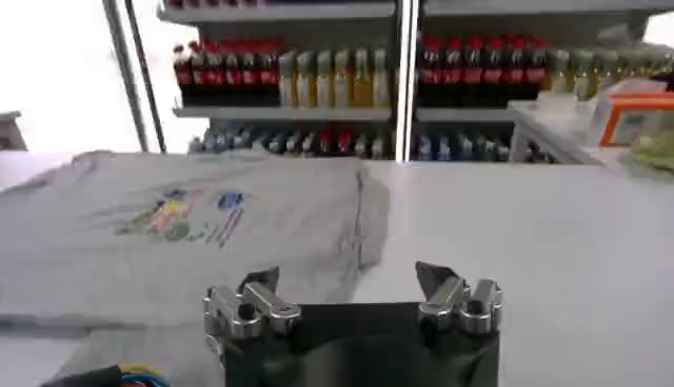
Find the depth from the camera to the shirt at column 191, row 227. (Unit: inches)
17.3 inches.
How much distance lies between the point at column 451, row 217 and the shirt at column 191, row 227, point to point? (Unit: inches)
13.0 inches.
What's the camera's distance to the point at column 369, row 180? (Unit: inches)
22.1 inches.
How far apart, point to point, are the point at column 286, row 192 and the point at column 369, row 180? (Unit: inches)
5.2 inches.
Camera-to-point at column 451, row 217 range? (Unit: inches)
17.7 inches.
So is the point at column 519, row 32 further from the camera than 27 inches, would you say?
Yes.
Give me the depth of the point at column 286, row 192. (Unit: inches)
20.6 inches.
